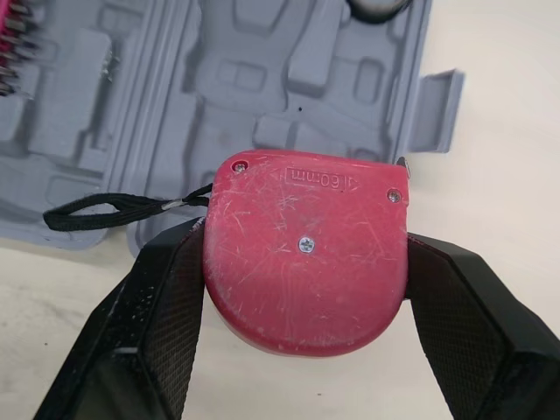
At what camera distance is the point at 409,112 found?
16.5 cm

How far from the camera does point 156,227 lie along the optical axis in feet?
0.537

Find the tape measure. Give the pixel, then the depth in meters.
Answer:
[305, 254], 0.089 meters

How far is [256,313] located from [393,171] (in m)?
0.056

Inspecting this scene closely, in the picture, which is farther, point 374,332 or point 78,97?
point 78,97

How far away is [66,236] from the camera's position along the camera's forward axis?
0.150 metres

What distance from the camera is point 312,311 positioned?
8.4 centimetres

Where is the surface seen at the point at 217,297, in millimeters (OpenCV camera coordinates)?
(-16, 21, 86)

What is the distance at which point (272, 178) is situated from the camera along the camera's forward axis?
3.79 inches

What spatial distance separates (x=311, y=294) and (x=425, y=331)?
0.102 feet

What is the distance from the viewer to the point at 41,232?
14.9 centimetres

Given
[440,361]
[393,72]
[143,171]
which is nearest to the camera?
[440,361]

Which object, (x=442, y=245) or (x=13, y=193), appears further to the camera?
(x=13, y=193)

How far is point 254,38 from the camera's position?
0.175 meters

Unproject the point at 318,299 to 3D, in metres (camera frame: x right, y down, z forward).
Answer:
(0.009, 0.021, 0.085)

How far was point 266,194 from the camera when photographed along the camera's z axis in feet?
0.310

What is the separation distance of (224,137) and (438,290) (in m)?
0.124

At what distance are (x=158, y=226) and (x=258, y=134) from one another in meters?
0.065
